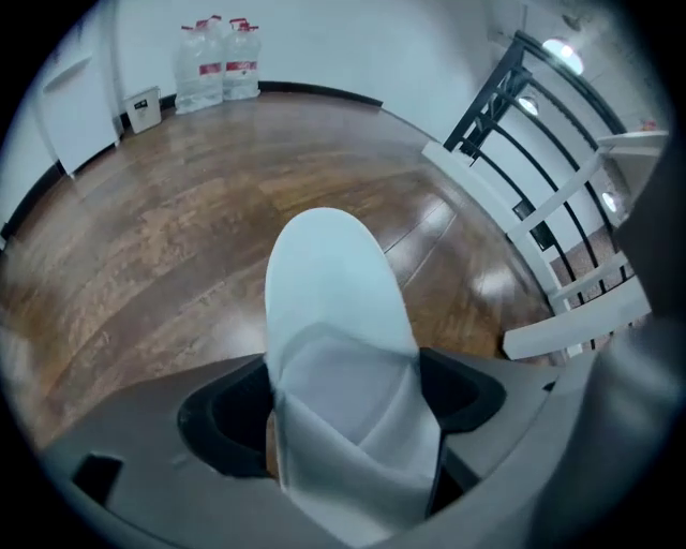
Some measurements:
(1) Judging from the image, how far is point (267, 207) from point (441, 242)? (in inches)
Solution: 16.2
(2) In this picture, how far from the camera is point (464, 321)? (in inches)
Solution: 11.1
(3) Estimate depth: point (438, 181). (in inches)
Solution: 25.0
(4) Estimate the distance between the camera and point (267, 207). (in inches)
Solution: 10.6
(5) camera to point (382, 223) distance pls
(in inches)
Solution: 13.4
(6) Which is the more distant of point (215, 214) and point (441, 242)?
Solution: point (441, 242)
(7) Point (460, 335) is how far from the camera? (in inches)
Solution: 10.3
